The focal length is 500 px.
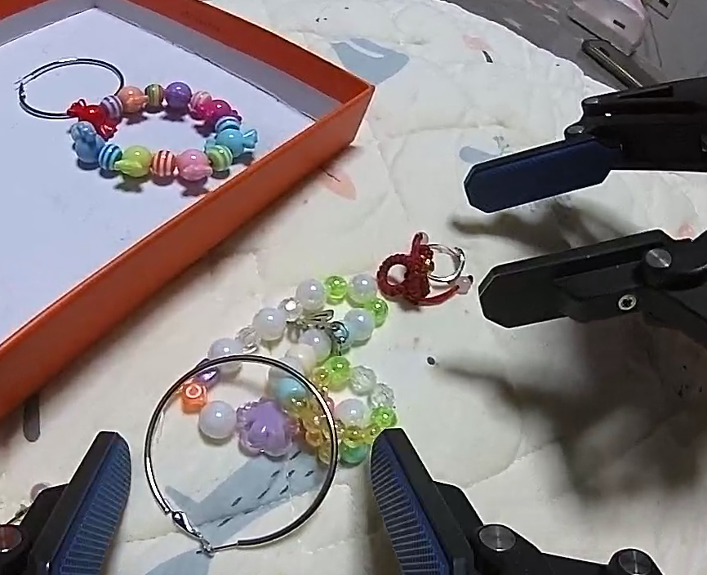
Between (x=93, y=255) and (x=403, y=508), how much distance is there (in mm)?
117

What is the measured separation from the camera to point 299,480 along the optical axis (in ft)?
0.40

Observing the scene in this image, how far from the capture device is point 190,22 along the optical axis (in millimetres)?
215

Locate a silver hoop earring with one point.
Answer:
(242, 454)

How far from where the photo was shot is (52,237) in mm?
141

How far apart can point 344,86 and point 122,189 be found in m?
0.10

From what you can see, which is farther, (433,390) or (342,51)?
(342,51)

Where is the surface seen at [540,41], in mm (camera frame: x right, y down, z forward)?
(179, -219, 395)

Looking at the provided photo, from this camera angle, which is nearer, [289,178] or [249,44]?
[289,178]

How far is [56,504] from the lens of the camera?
7.6 cm

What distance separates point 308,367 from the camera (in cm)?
13.8

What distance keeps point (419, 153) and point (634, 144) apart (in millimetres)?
94

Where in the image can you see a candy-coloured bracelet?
(160, 140)

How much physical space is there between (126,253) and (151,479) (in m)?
0.06

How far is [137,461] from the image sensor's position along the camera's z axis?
11.3 centimetres

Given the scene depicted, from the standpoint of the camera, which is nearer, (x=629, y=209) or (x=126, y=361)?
(x=126, y=361)

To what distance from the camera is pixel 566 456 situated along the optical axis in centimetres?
14.7

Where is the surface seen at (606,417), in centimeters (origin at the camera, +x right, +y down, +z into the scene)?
(9.3, 4.4, 16.0)

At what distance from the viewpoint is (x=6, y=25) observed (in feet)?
0.63

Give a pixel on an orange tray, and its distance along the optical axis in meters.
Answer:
(168, 262), 0.134 meters
